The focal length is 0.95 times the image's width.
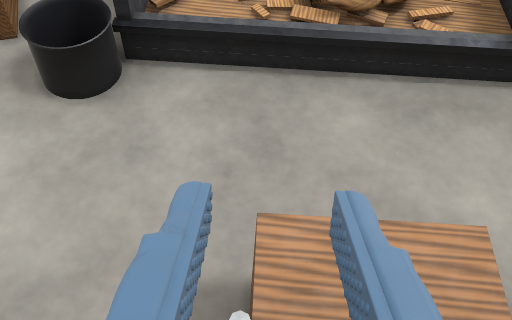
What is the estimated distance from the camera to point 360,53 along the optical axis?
2006 mm

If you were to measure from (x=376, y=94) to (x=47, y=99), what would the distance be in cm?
132.0

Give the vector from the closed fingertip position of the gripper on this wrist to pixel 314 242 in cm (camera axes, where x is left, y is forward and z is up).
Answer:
(-12.9, 95.9, -17.3)

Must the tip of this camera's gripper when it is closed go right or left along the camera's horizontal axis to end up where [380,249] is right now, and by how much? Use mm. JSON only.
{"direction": "right", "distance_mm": 27}

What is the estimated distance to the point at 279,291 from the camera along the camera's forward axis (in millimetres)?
1052

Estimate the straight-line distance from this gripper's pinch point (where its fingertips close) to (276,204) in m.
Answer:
1.518

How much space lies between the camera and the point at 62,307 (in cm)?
143.6

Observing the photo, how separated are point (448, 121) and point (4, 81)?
178.7 centimetres

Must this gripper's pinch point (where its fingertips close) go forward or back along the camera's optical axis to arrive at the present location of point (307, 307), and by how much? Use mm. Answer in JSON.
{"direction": "forward", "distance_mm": 866}

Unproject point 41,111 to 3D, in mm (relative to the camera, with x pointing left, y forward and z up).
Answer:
(827, 1891, 187)

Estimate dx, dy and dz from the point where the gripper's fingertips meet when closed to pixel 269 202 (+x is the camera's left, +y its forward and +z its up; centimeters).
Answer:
(-4.1, 151.5, -12.9)

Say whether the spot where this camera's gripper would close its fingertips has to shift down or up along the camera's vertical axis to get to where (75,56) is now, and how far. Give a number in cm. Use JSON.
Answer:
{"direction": "up", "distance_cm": 39.2}

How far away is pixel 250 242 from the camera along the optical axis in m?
1.588

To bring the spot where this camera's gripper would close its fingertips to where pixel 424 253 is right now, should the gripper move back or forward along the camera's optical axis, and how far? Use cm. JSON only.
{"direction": "forward", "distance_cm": 95.3}

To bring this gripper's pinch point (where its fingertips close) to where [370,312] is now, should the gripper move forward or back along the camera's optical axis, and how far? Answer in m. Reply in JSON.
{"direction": "back", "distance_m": 0.060}

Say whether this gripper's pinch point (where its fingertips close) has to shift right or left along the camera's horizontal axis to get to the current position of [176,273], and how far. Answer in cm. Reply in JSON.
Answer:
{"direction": "left", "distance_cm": 2.4}

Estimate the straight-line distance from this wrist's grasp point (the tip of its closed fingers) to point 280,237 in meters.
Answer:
0.978

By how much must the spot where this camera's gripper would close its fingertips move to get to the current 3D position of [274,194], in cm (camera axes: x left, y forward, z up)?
(-5.9, 153.5, -10.3)

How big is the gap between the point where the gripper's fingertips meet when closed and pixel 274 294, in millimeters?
922

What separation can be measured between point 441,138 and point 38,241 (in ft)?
4.870
